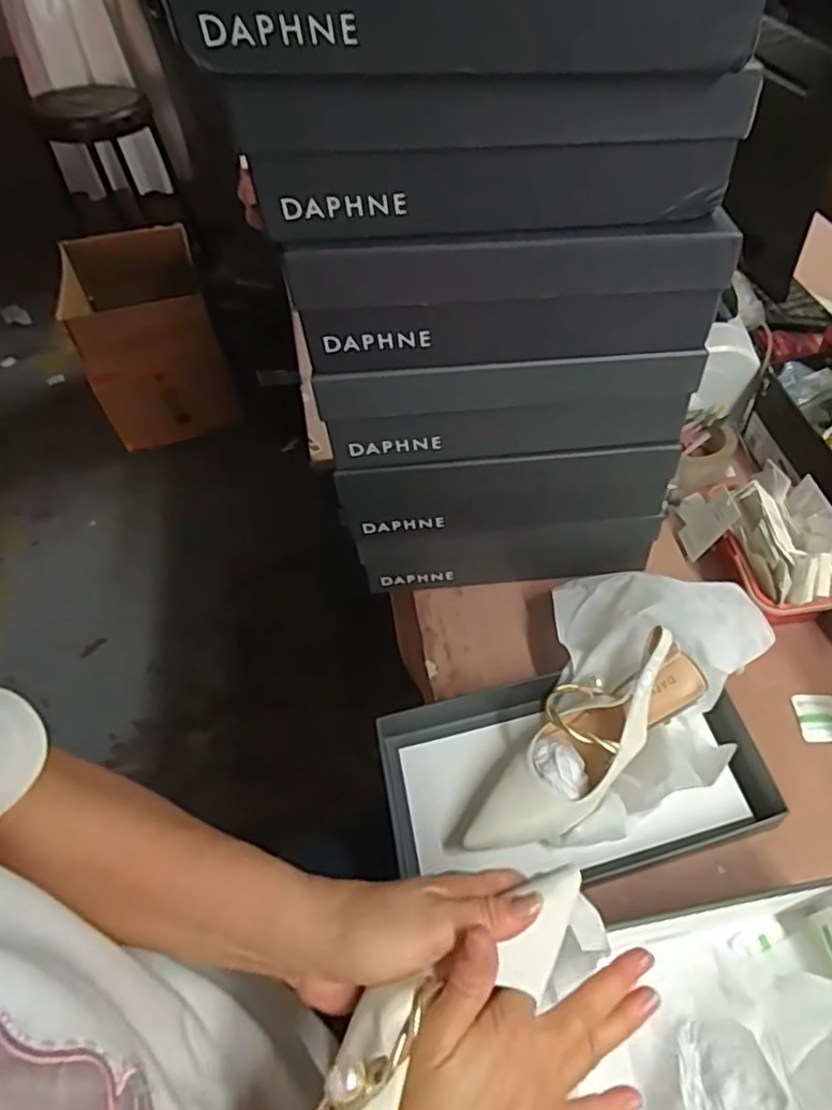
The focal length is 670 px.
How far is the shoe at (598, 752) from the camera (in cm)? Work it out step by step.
Edge pixels: (669, 631), (467, 849)
True span across the line of sight ≈ 24.1 cm
Span in the image = sqrt((669 - 467)^2 + (849 - 631)^2) = 297 px
Distance from the camera = focal length * true span / span in the image = 670 * 24.1 / 297 = 54.4 cm
